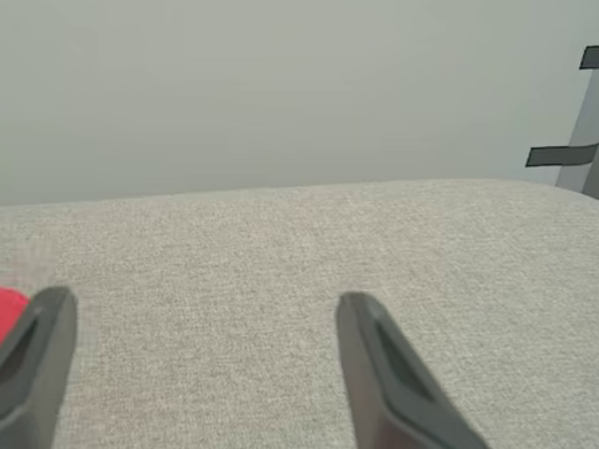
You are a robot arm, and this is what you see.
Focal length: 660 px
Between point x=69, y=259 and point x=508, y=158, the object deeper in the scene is point x=508, y=158.
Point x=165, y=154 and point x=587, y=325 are 37.2 cm apart.
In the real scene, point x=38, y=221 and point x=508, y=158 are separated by 45.0 cm, point to point.
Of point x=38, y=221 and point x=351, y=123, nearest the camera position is point x=38, y=221.
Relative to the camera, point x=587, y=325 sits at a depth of 30.8 cm.
